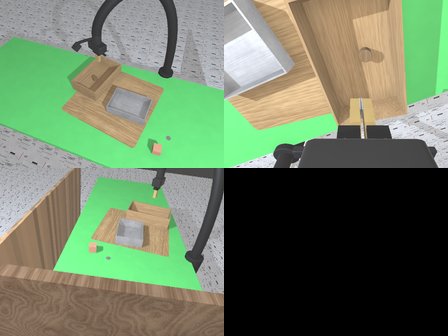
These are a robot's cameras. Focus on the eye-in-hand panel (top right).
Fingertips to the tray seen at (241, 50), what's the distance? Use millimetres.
Distance is 300 millimetres.

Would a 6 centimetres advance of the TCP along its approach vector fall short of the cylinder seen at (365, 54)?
yes

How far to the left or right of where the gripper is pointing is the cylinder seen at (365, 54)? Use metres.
Maybe 0.015 metres right.

